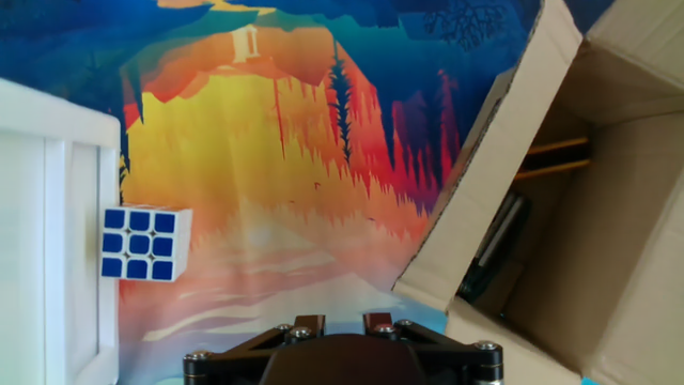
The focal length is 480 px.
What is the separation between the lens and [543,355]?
0.337m

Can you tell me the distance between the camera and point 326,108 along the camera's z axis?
17.35 inches

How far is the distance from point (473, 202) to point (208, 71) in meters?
0.263

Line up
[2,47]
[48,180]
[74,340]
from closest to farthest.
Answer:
[48,180] < [74,340] < [2,47]

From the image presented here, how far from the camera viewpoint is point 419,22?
44.7 cm

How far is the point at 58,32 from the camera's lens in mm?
410

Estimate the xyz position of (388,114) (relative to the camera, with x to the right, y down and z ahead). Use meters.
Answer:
(0.039, -0.079, 0.448)

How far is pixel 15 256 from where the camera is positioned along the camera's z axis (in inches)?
11.63

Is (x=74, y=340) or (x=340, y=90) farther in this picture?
(x=340, y=90)

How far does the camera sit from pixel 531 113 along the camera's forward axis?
1.012 feet

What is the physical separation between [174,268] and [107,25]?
217mm

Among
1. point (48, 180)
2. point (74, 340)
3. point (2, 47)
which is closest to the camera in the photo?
point (48, 180)

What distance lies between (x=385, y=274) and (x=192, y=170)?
7.86 inches

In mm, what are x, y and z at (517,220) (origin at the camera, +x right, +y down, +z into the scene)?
(157, 19, 441)

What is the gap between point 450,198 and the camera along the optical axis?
0.941ft

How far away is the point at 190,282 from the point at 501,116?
300mm

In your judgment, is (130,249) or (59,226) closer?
(59,226)

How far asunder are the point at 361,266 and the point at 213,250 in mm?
136

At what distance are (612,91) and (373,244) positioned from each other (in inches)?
9.29

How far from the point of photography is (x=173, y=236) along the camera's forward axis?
37.8 centimetres

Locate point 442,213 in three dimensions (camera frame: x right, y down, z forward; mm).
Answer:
(58, 8, 287)

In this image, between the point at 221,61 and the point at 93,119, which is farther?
the point at 221,61

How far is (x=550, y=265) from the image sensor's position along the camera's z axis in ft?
1.385
